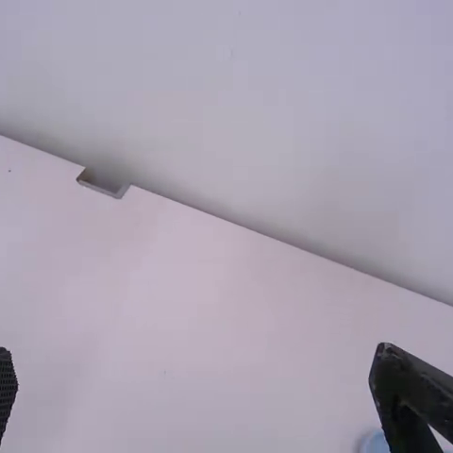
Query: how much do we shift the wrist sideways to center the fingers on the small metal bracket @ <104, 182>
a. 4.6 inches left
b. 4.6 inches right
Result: a
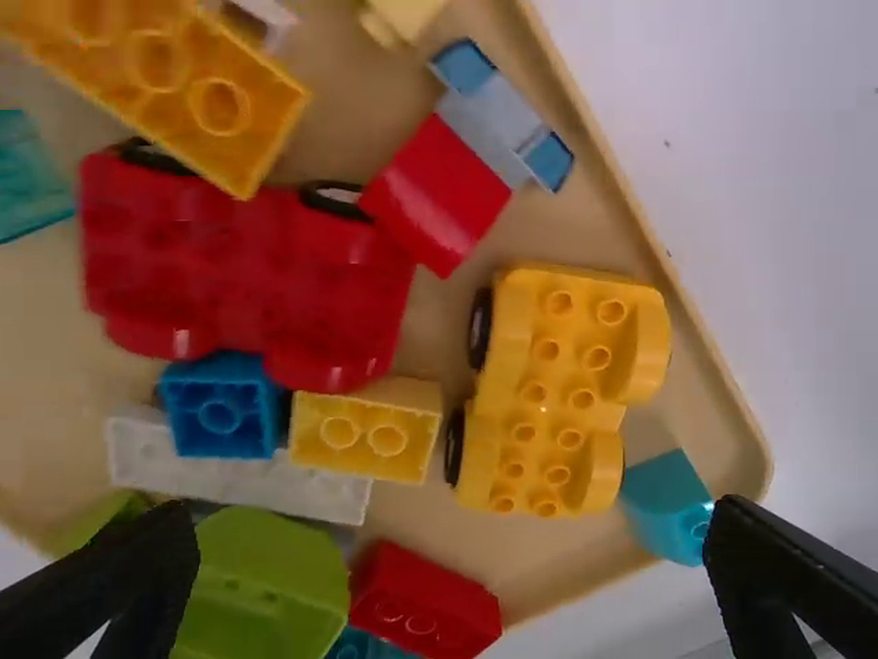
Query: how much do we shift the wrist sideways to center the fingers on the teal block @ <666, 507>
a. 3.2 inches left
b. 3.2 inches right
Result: b
